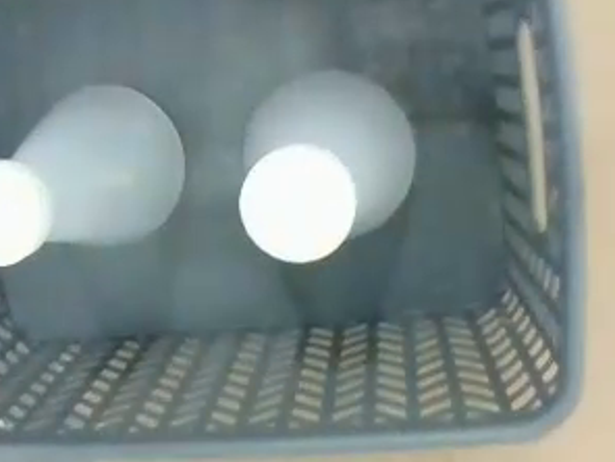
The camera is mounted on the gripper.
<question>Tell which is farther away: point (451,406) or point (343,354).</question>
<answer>Point (343,354) is farther.</answer>
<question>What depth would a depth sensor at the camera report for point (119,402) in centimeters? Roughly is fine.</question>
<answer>33 cm from the camera.</answer>
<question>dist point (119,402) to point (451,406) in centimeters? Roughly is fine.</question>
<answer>I'd say 15 cm.</answer>
